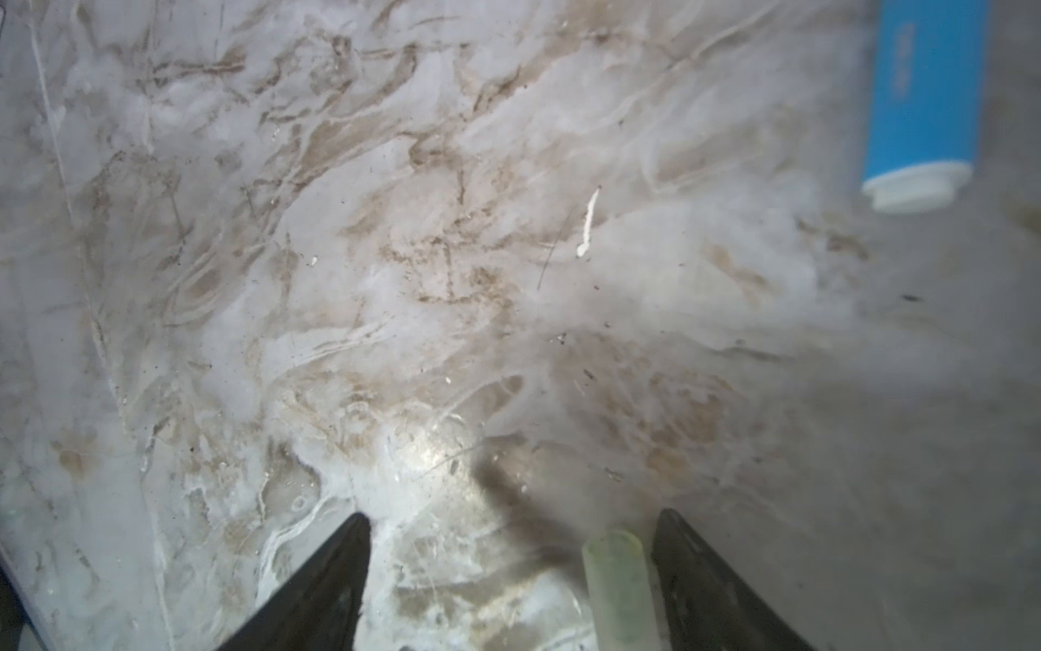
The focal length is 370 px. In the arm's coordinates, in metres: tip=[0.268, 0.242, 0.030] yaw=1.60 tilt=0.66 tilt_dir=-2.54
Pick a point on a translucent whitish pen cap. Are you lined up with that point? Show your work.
Translucent whitish pen cap: pixel (919, 188)
Spot straight below the gripper: (536, 507)
Gap right in the picture ≈ 0.085 m
Gap up in the picture ≈ 0.074 m
Picture right, in the arm's axes = (cos(yaw), sin(yaw)) = (cos(1.60), sin(1.60)) = (-0.029, 1.000)
Picture up, in the arm's axes = (-sin(yaw), cos(yaw)) = (-1.000, -0.029)
Move = gap right × picture right + gap up × picture up = 0.085 × (-0.029, 1.000) + 0.074 × (-1.000, -0.029) = (-0.076, 0.083) m
Goal = tip + move = (0.268, 0.242) + (-0.076, 0.083) = (0.192, 0.325) m
Distance to move = √((-0.076)² + 0.083²) = 0.113 m
Lined up (within 0.02 m)? 0.113 ≥ 0.02, so no
